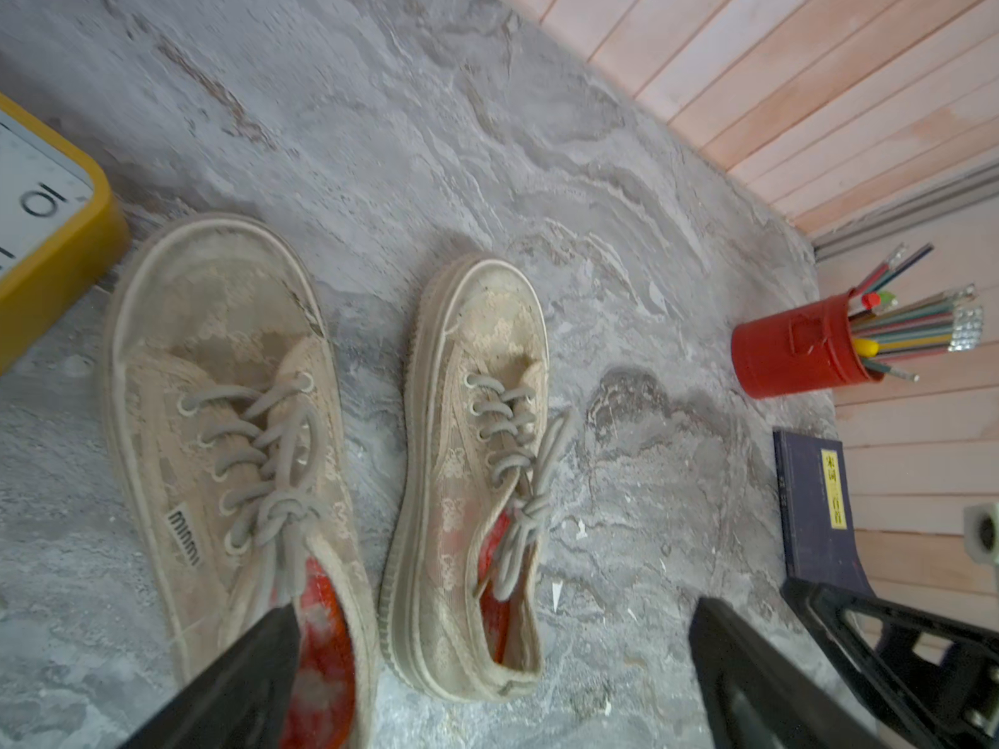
The red-orange insole @ (319, 721) sits on which side of the fingers, left or right?
=> left
Distance of the beige sneaker @ (222, 413) from the gripper fingertips (meters)? Digits only.
=> 0.141
Before grasping, in my camera's picture, do I need to go up or down to point straight at the red-orange insole @ (319, 721)?
=> down
The yellow clock @ (12, 222) — how far ahead of the fingertips along the approach axis (meters)? Digits only.
=> 0.112
The yellow clock @ (12, 222), relative to the gripper: left side or right side?
=> left
Along the line the hand is pointing, how far ahead of the fingertips does the red-orange insole @ (319, 721) lie (meters)? Digits only.
=> 0.024
Give the vertical distance between the gripper's pointing direction and the yellow clock @ (12, 222) in the hand-mounted camera view. I need it in meters. Digits only. Count up as positive.
=> 0.065
